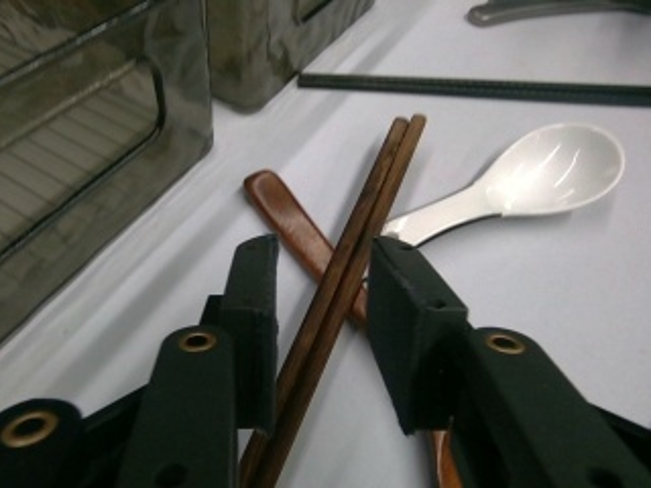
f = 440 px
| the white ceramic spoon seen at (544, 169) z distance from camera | 20.5 centimeters |
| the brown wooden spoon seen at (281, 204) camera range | 17.7 centimeters |
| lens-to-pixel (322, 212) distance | 18.7 centimeters |
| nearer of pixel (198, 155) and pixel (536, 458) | pixel (536, 458) |
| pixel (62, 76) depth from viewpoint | 10.8 centimeters |
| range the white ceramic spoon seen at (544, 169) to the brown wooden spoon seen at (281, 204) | 11.9 centimeters |
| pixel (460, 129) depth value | 23.2 centimeters |
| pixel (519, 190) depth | 19.7 centimeters |
